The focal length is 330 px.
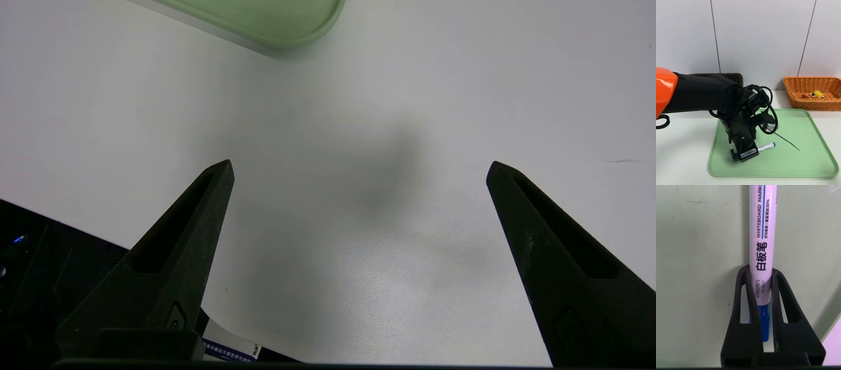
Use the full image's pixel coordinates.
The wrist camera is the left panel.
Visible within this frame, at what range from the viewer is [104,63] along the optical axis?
0.654 feet

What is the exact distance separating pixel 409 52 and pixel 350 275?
14.1 cm

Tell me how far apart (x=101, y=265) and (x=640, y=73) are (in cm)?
42.8

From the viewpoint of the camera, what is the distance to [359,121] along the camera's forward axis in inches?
8.00

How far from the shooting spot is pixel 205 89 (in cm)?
20.1

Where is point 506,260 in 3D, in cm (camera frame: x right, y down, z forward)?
(10.9, 4.5, 20.4)

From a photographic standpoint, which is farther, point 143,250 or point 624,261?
point 624,261

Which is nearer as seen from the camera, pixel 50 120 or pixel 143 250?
pixel 143 250

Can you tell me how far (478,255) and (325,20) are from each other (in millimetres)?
172

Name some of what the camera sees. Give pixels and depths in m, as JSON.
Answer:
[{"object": "white table", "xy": [359, 287], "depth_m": 0.202}]

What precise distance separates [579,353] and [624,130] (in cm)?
20.4

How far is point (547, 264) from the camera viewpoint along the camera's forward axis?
0.263 feet

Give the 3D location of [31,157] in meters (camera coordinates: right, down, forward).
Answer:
(-0.180, -0.018, 0.198)

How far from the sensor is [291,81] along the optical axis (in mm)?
202

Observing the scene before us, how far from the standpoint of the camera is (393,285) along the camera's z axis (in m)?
0.202

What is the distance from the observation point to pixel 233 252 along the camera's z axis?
201mm

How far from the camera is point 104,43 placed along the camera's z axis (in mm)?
199
